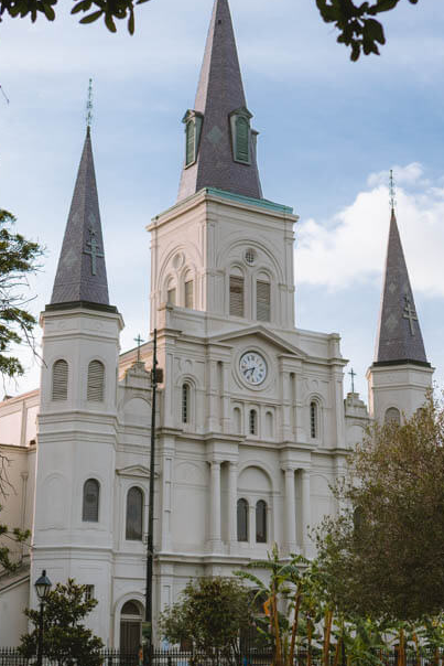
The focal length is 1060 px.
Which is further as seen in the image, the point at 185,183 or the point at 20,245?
the point at 185,183

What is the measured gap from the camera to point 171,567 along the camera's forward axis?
47.5 m

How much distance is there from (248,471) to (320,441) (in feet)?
15.1

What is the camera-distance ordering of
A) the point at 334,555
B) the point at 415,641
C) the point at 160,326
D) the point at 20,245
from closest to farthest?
the point at 20,245 < the point at 334,555 < the point at 415,641 < the point at 160,326

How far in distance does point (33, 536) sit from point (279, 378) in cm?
1466

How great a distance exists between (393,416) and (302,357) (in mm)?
6667

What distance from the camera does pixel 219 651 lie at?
35084 millimetres

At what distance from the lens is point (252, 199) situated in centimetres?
5551

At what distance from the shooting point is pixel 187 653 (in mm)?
41698

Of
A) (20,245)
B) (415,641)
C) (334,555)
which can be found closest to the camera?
(20,245)

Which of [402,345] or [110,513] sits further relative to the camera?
[402,345]

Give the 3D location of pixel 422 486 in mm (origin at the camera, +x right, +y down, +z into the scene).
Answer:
(4138, 3161, 22125)

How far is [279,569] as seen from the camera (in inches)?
1499

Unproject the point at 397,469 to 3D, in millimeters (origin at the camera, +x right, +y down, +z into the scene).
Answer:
(3958, 3063, 24202)

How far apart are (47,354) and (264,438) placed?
38.5 ft

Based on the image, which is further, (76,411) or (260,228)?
(260,228)

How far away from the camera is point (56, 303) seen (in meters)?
48.0

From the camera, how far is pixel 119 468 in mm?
47898

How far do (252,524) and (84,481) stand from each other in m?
9.60

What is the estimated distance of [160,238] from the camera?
57.0 m

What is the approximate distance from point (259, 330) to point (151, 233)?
926cm

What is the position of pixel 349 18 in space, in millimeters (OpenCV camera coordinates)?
(736, -1810, 6012)

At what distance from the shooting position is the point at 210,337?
5127 cm
